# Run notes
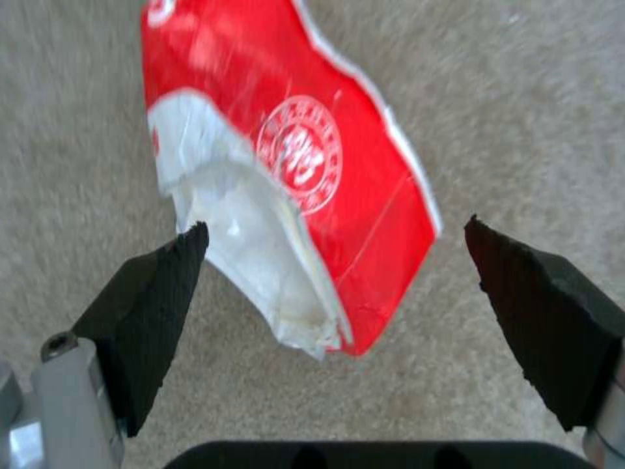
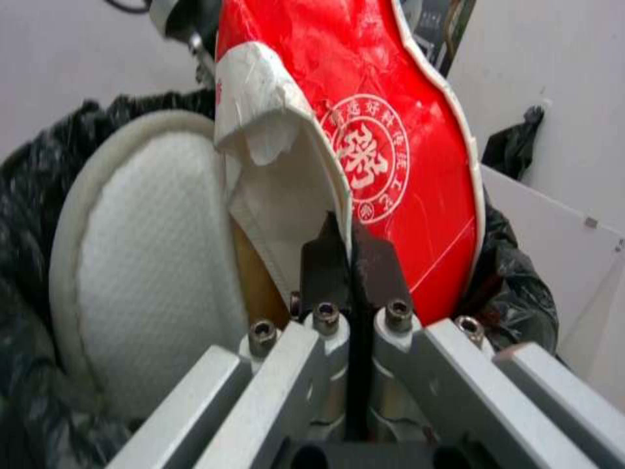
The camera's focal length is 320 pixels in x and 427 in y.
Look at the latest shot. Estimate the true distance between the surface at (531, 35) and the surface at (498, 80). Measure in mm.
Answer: 188
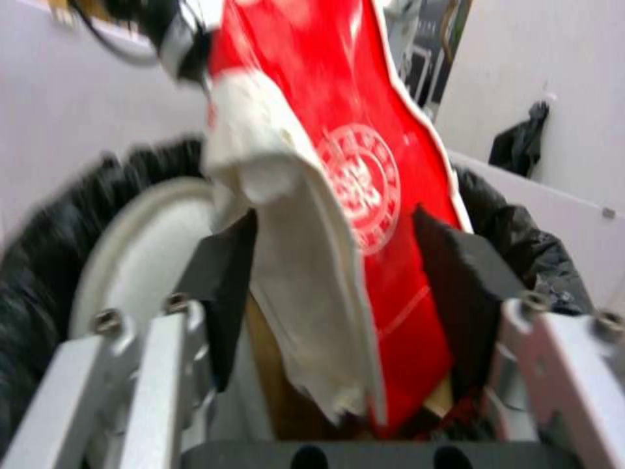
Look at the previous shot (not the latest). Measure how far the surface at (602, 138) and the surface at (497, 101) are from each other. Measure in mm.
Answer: 526
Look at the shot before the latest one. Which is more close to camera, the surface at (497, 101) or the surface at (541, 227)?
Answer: surface at (541, 227)
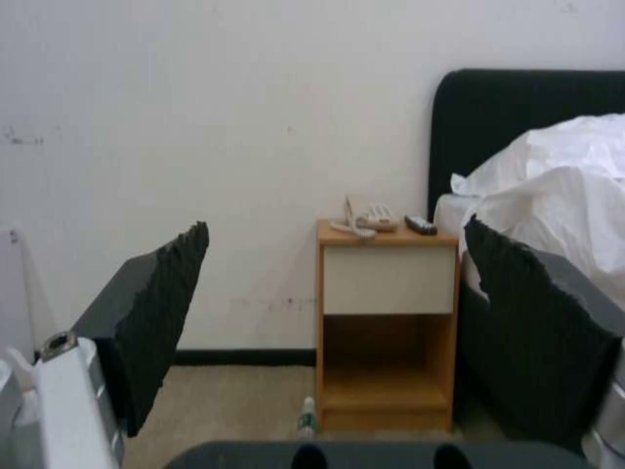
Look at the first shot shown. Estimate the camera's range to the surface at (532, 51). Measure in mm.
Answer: 219
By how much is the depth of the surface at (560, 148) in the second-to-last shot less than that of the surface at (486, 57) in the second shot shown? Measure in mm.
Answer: 416
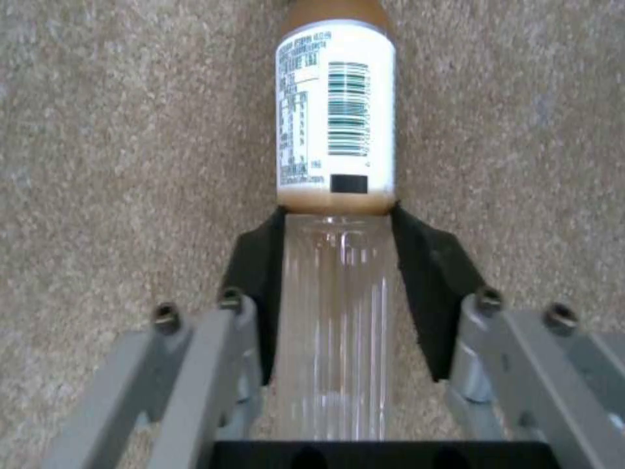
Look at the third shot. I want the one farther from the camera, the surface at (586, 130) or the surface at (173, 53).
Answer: surface at (586, 130)
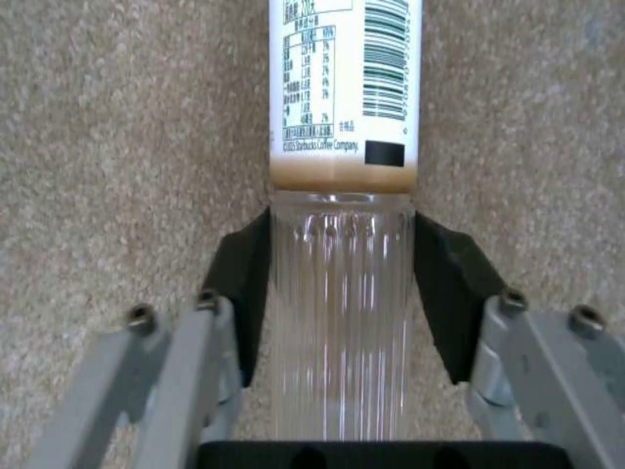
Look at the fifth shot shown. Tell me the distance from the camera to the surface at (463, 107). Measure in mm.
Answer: 189
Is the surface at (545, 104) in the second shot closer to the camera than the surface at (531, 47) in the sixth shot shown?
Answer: No.
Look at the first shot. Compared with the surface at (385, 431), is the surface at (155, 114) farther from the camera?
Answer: No.
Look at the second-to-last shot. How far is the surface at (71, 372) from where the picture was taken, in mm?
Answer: 168
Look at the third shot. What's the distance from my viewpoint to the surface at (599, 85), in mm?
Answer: 1167
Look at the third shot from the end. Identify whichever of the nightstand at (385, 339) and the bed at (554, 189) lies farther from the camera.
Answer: nightstand
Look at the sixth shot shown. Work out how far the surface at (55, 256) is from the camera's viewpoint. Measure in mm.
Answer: 145
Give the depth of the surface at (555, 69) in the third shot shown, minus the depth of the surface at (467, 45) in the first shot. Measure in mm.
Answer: 1124
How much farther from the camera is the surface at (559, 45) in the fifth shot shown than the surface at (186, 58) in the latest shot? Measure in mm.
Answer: 50
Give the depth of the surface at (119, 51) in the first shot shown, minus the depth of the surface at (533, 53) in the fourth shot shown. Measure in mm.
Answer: -1008
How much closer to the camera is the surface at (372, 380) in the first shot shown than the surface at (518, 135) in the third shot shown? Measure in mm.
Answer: 1149
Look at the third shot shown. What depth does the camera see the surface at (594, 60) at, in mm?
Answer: 1191
